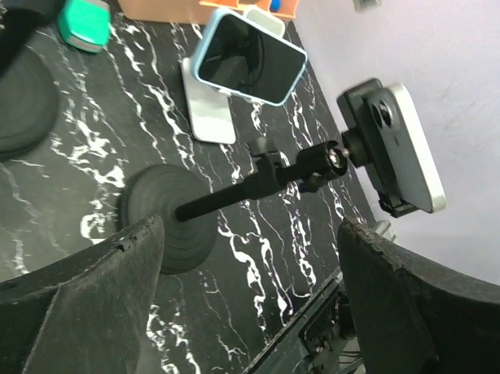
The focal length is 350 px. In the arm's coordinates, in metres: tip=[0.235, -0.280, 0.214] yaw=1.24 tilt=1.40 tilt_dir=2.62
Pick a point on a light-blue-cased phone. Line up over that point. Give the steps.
Light-blue-cased phone: at (221, 12)
Going straight down, the gripper lands at: (64, 280)
Offset right in the picture: about 0.043 m
Offset up in the picture: about 0.238 m
Picture right, in the arm's axes = (cos(yaw), sin(yaw)) = (cos(1.24), sin(1.24)) = (0.325, 0.946)
Picture up, in the arm's axes = (-sin(yaw), cos(yaw)) = (-0.946, 0.325)
Move = offset right * picture right + offset up * picture up = 0.043 * (0.325, 0.946) + 0.238 * (-0.946, 0.325) = (-0.211, 0.118) m
Target = tip + move = (0.235, -0.280) + (-0.211, 0.118) = (0.024, -0.162) m
Length of the move = sqrt((-0.211)^2 + 0.118^2) = 0.242 m
Lined up already (within 0.02 m)? 0.242 >= 0.02, so no
